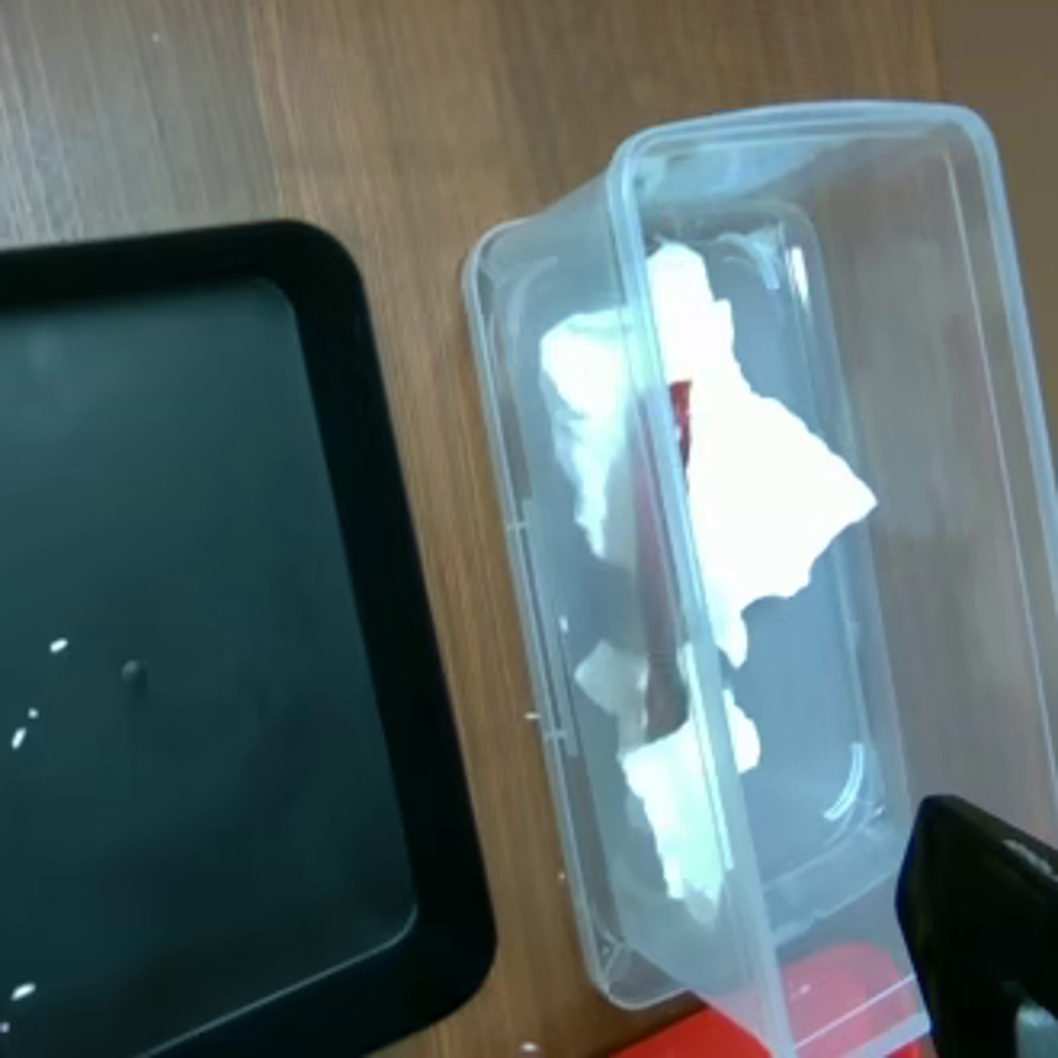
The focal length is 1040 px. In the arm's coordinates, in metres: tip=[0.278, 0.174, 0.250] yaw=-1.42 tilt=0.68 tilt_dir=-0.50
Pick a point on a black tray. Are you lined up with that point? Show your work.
Black tray: pixel (59, 434)
Spot straight below the gripper: (32, 637)
Offset right in the picture ≈ 0.006 m
Offset up in the picture ≈ 0.066 m
Picture right, in the arm's axes = (cos(yaw), sin(yaw)) = (cos(-1.42), sin(-1.42)) = (0.150, -0.989)
Picture up, in the arm's axes = (-sin(yaw), cos(yaw)) = (0.989, 0.150)
Move = offset right × picture right + offset up × picture up = 0.006 × (0.150, -0.989) + 0.066 × (0.989, 0.150) = (0.066, 0.004) m
Goal = tip + move = (0.278, 0.174) + (0.066, 0.004) = (0.344, 0.178) m
Distance to move = √(0.066² + 0.004²) = 0.066 m
Lined up (within 0.02 m)? 0.066 ≥ 0.02, so no
